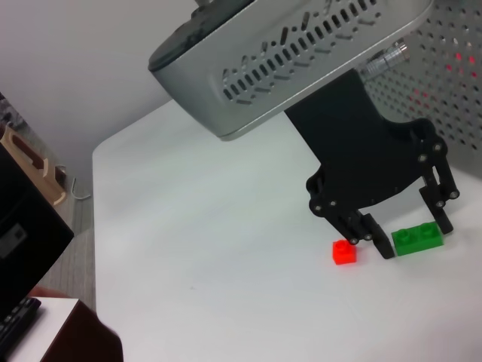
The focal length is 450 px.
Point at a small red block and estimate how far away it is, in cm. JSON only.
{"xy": [344, 252], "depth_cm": 33.5}
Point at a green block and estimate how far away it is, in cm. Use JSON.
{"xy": [417, 237], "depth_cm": 32.0}
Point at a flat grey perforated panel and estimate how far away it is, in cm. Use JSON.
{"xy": [452, 72], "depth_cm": 28.8}
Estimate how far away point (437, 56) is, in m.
0.29
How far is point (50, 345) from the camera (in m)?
0.75
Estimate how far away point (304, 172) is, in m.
0.44
